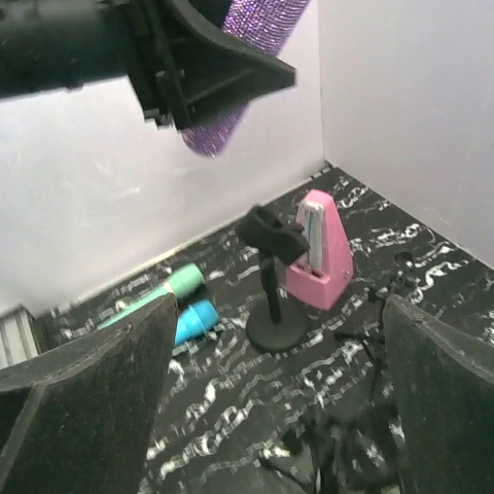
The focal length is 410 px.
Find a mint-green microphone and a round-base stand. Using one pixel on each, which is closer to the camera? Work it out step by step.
Mint-green microphone: at (186, 278), depth: about 74.1 cm
Round-base stand: at (269, 337), depth: about 66.5 cm
Compare the depths: 66.5 < 74.1
Closer to the camera: round-base stand
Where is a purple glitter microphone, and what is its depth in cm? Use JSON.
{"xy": [265, 23], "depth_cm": 25.5}
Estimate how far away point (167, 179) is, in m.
0.800
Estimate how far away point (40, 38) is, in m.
0.205
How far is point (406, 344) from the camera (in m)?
0.123
